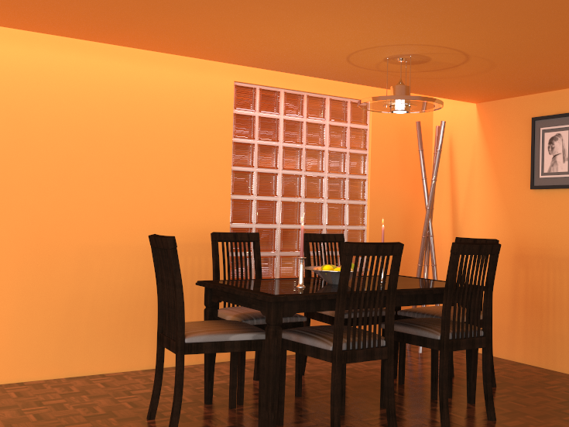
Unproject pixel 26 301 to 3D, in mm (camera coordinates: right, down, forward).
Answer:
(-1335, 457, 3598)

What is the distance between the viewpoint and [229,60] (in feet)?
12.0

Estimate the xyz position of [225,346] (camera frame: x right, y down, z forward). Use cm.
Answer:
(-24, 54, 284)

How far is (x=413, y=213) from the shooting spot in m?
5.00

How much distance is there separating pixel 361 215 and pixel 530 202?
1.12 metres

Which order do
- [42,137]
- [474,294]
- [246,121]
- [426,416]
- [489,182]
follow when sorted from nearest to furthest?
[426,416] < [474,294] < [42,137] < [246,121] < [489,182]

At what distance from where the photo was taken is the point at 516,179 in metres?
4.43

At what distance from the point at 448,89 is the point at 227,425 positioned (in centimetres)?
248

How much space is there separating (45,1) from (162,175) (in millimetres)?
1427

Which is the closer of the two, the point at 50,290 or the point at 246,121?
the point at 50,290

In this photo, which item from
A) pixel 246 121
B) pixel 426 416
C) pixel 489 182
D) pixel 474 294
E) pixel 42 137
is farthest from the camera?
pixel 489 182

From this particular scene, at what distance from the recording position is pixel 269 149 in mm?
4371

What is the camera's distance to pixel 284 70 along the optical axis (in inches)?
152

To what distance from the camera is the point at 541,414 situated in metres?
3.20

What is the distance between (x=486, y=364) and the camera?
309cm

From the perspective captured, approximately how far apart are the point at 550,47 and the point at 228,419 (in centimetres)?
224

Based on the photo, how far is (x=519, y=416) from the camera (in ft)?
10.4

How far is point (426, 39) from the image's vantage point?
311 centimetres

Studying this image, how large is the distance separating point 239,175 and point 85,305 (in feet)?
3.93

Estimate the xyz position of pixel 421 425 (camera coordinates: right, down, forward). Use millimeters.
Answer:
(598, 921, 2994)

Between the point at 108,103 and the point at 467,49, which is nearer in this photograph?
the point at 467,49

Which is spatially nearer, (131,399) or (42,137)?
(131,399)

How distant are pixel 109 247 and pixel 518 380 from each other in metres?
2.41
